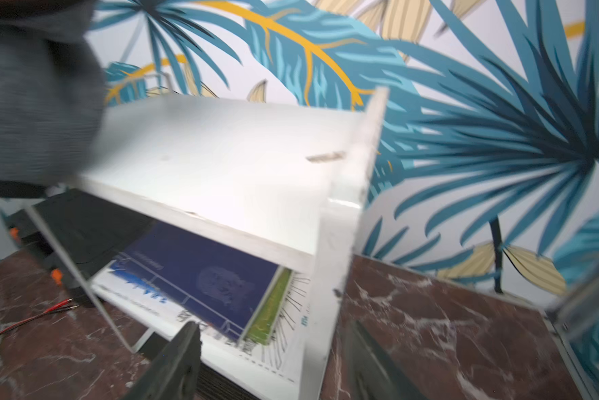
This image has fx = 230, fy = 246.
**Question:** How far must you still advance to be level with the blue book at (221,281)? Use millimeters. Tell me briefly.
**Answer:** 121 mm forward.

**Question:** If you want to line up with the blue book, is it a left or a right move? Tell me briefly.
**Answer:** I'd say left.

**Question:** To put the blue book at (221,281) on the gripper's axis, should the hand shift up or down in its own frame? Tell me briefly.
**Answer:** You'd move down.

